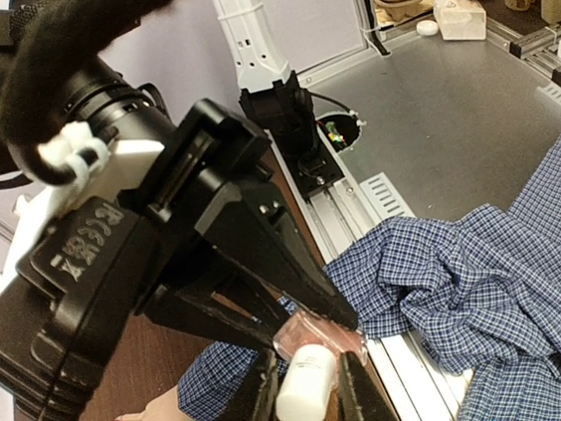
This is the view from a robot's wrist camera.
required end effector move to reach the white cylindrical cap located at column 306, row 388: Left by 1mm, down by 2mm and back by 7mm
